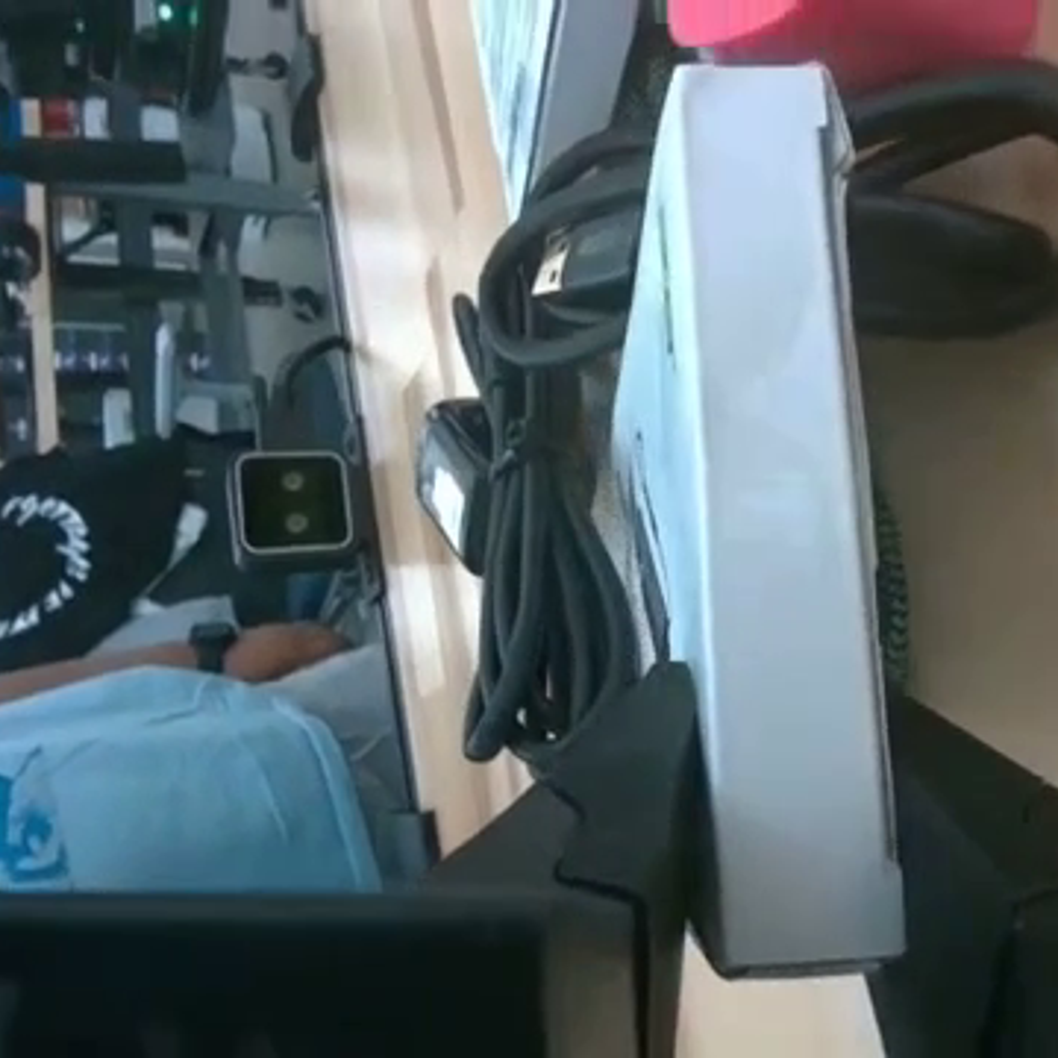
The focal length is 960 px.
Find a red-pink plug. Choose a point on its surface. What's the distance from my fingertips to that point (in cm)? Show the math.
Where the fingertips would meet: pixel (766, 700), depth ≈ 10.9 cm
Red-pink plug: pixel (912, 45), depth ≈ 12.1 cm
Forward = object depth - fingertip depth = 12.1 - 10.9 = 1.2 cm
Right of the fingertips ≈ 2.0 cm
Down from the fingertips ≈ -8.1 cm
Total distance = sqrt(forward^2 + right^2 + down^2) = sqrt(1.2^2 + 2.0^2 + (-8.1)^2) = 8.4 cm
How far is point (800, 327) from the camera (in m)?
0.091
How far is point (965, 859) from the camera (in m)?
0.067
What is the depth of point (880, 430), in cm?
15.6
